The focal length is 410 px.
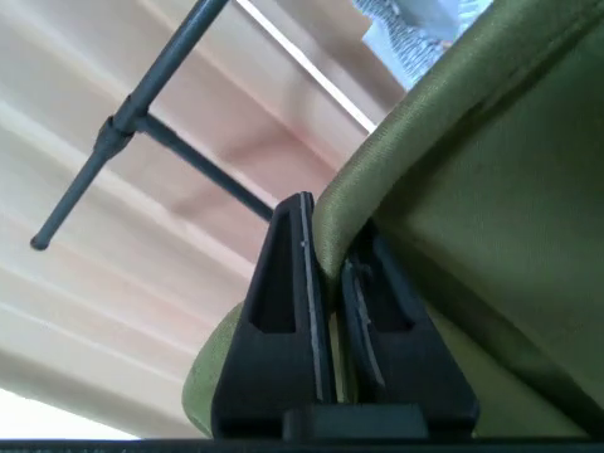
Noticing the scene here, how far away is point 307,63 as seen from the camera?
619 mm

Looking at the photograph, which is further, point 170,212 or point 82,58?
point 170,212

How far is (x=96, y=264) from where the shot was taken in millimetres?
842

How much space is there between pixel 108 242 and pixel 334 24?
597mm

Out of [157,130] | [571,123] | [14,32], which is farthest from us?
[14,32]

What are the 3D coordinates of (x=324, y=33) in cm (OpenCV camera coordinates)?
(3.0, -27.4, 57.9)

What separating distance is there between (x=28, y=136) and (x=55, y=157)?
55 millimetres

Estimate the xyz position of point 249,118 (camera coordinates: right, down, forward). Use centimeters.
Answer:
(-9.4, -18.8, 71.5)

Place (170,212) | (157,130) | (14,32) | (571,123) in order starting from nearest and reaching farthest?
(571,123)
(157,130)
(14,32)
(170,212)

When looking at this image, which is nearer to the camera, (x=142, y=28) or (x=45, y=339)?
(x=142, y=28)

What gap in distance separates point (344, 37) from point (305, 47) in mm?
59

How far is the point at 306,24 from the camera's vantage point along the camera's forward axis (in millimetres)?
576

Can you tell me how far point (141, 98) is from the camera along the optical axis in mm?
427

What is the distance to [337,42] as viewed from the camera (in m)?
0.586

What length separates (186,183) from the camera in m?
0.776

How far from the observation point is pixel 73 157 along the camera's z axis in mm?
725

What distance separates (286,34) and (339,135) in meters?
0.200

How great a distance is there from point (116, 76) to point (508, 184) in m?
0.668

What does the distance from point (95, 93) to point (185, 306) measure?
511mm

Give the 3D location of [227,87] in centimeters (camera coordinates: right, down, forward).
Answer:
(-12.7, -23.3, 68.1)

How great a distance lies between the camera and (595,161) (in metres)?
0.143

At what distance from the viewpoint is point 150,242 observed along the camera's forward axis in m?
0.846
